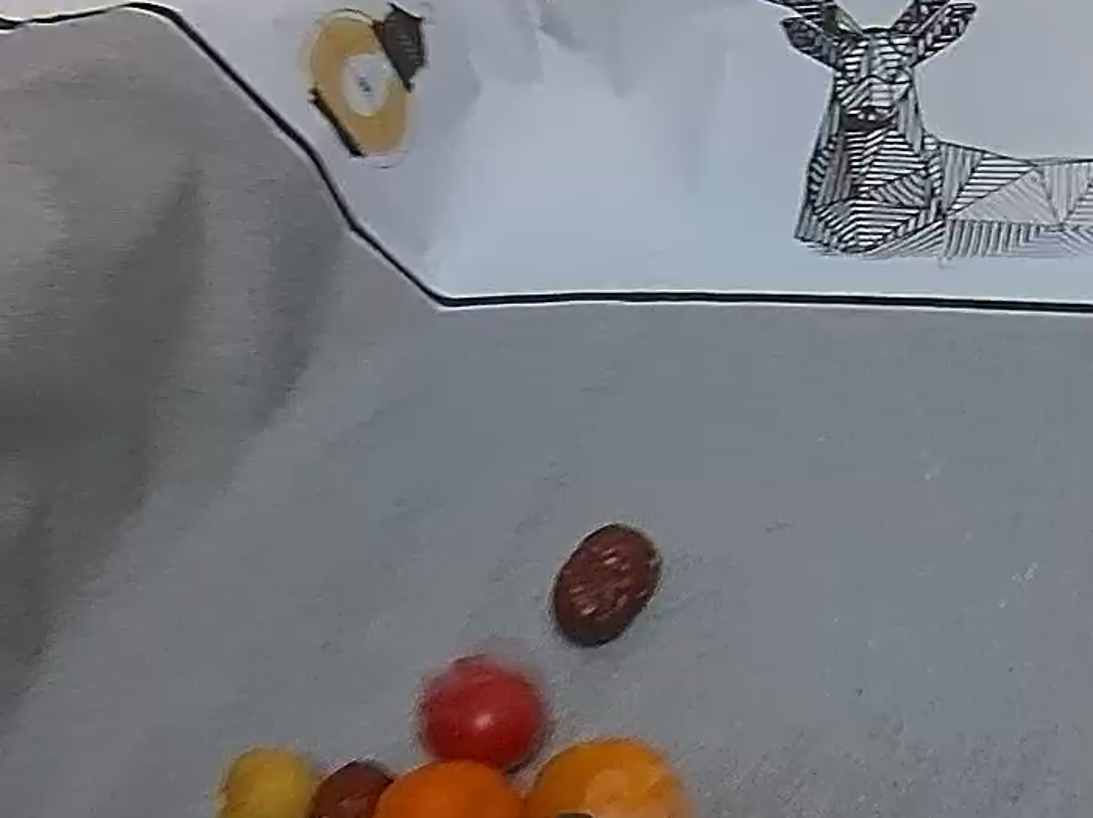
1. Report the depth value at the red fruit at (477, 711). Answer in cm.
about 26.8 centimetres
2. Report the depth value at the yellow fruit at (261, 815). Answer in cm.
about 26.5 centimetres
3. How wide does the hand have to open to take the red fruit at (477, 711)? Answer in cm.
about 3.0 centimetres
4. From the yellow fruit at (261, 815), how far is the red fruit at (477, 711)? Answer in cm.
about 6.0 centimetres
